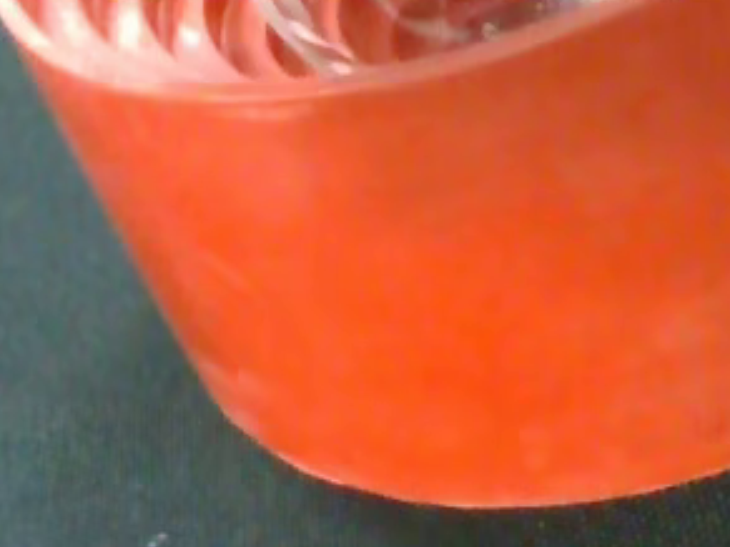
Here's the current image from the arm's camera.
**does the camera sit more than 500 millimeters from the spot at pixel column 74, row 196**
No.

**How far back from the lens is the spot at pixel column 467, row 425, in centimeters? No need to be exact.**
I'd say 13 centimeters.

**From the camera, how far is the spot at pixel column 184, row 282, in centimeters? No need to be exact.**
Approximately 14 centimeters.

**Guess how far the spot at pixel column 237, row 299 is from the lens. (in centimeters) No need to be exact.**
Depth: 13 centimeters.

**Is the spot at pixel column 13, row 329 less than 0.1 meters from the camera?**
No.

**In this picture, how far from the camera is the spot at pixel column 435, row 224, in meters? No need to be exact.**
The spot at pixel column 435, row 224 sits about 0.12 meters away.

